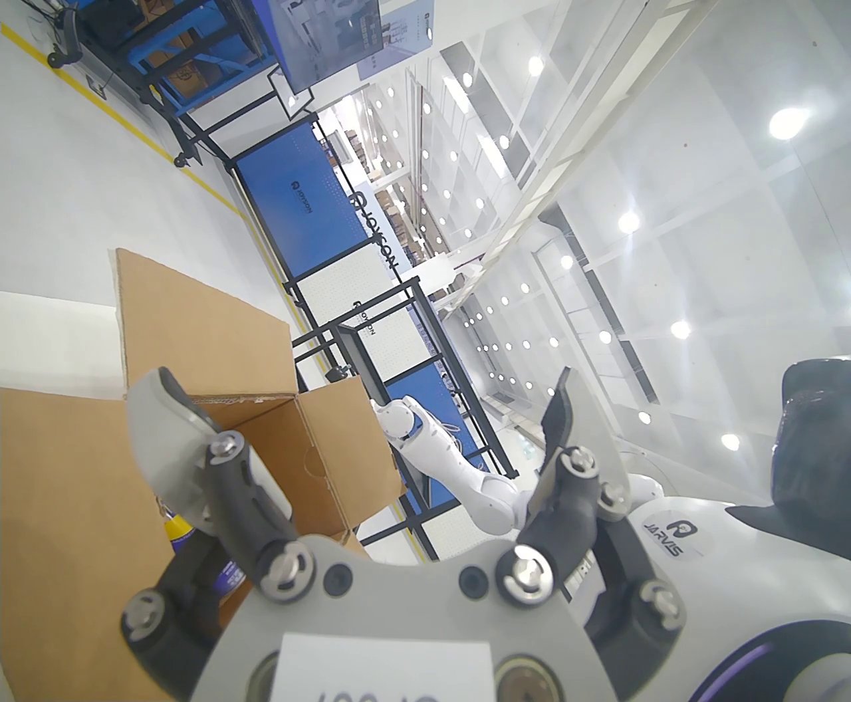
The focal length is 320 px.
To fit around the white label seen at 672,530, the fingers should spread 0.08 m.
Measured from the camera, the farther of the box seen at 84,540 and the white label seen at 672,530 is the white label.
